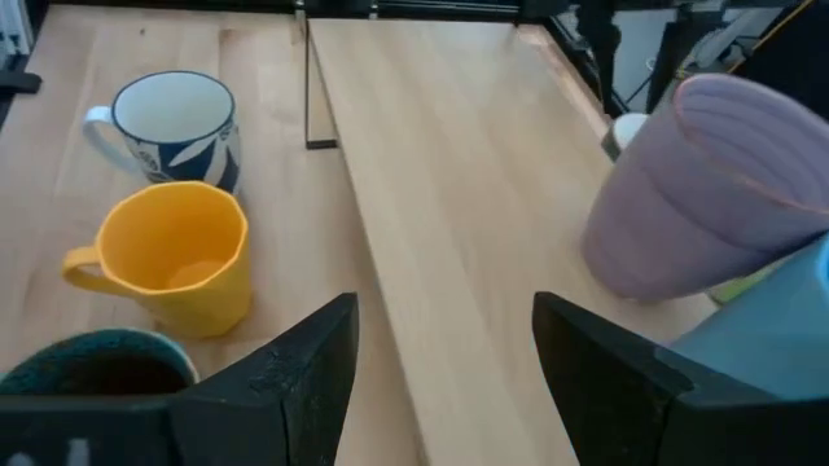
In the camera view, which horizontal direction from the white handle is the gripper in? right
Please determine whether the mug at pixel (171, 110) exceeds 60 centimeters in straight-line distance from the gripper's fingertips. no
